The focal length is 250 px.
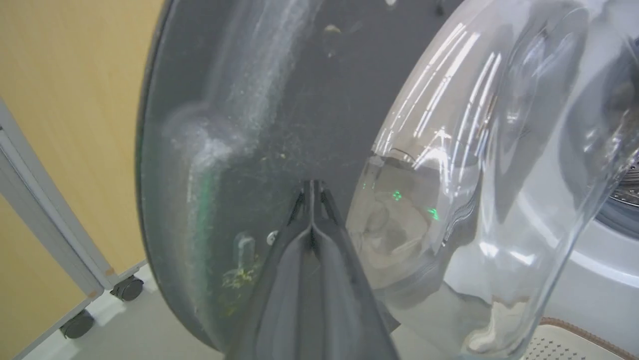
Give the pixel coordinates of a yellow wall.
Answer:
[75, 100]

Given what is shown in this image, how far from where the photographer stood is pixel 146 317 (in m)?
0.625

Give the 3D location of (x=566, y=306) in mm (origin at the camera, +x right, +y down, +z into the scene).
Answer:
(494, 260, 445)

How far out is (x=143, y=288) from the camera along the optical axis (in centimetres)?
69.2

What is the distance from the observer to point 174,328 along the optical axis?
588mm

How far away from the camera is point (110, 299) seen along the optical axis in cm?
68.9

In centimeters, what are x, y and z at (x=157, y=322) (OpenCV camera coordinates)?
(-40.9, 38.2, 61.3)

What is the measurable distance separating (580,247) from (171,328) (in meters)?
0.881

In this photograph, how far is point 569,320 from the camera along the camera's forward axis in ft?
1.478

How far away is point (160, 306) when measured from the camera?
64.6 cm

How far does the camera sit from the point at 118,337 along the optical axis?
1.917 ft

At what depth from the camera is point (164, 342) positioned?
562 mm
